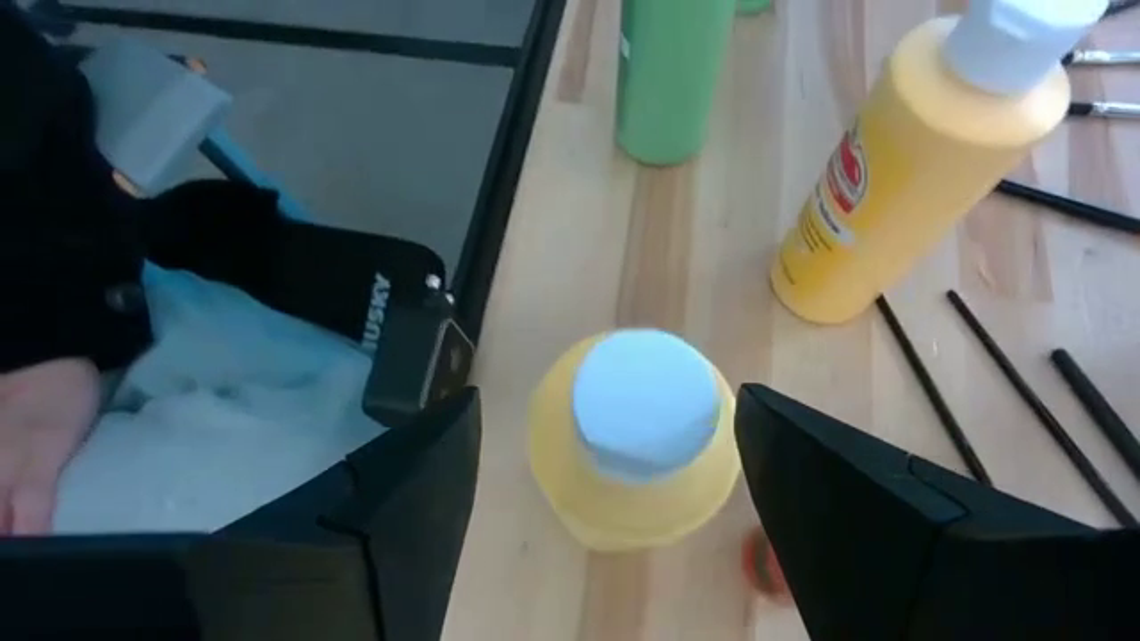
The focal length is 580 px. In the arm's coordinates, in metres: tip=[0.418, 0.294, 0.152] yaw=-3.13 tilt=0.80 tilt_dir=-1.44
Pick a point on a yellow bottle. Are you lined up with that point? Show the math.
Yellow bottle: at (636, 437)
Spot straight below the gripper: (623, 414)
Offset right in the picture ~ 0.002 m
Offset up in the picture ~ -0.005 m
Picture right, in the arm's axes = (cos(yaw), sin(yaw)) = (cos(-3.13), sin(-3.13)) = (-1.000, -0.012)
Picture up, in the arm's axes = (-sin(yaw), cos(yaw)) = (0.012, -1.000)
Move = offset right * picture right + offset up * picture up = 0.002 * (-1.000, -0.012) + (-0.005) * (0.012, -1.000) = (-0.002, 0.005) m
Goal = tip + move = (0.418, 0.294) + (-0.002, 0.005) = (0.416, 0.299) m
Distance to move = sqrt((-0.002)**2 + 0.005**2) = 0.005 m
Lined up (within 0.02 m)? 0.005 < 0.02, so yes
